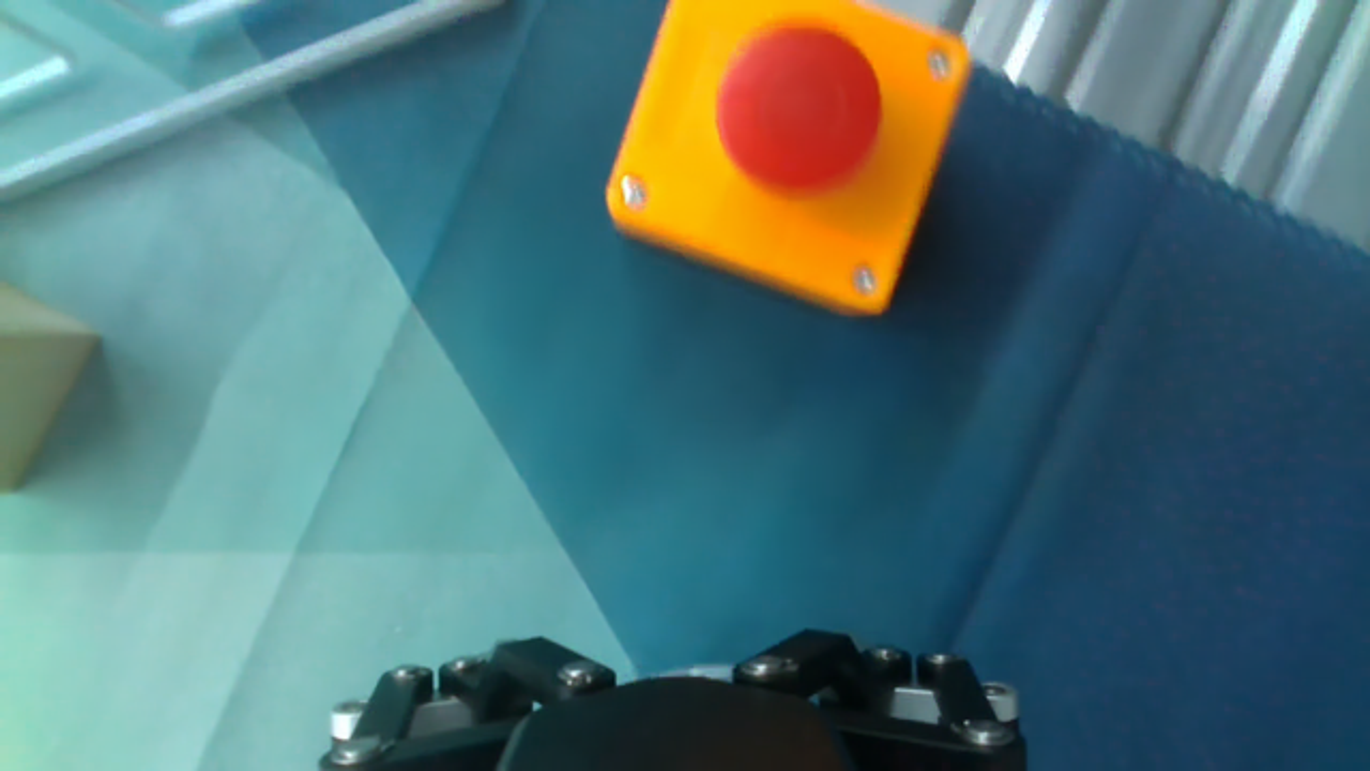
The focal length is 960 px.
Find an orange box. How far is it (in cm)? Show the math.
Location: (816, 243)
Endpoints: (643, 83), (929, 185)
Apparent size = sqrt((929 - 643)^2 + (185 - 83)^2) = 304 px
Physical size: about 7.9 cm
Depth = focal length * physical size / apparent size = 960 * 7.9 / 304 = 24.9 cm
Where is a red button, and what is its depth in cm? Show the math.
Location: (801, 84)
Endpoints: (718, 110), (880, 110)
Apparent size = 880 - 718 = 162 px
Physical size: about 3.8 cm
Depth = focal length * physical size / apparent size = 960 * 3.8 / 162 = 22.5 cm
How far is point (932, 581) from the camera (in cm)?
31.9
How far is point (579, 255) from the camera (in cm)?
31.2
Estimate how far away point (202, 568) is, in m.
0.31
